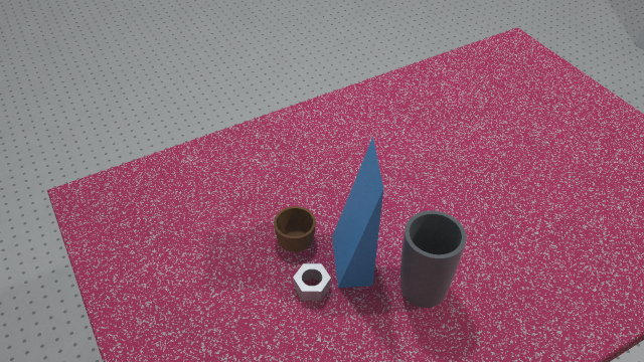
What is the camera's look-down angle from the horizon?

Approximately 46°

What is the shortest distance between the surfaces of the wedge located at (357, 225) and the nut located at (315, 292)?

Approximately 0.009 metres

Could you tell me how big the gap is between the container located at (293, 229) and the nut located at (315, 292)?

Approximately 0.031 metres

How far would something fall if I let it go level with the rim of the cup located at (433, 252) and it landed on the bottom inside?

Approximately 0.097 metres

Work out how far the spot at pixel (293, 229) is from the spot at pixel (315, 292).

Approximately 0.112 metres

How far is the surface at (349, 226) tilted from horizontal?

Approximately 76°

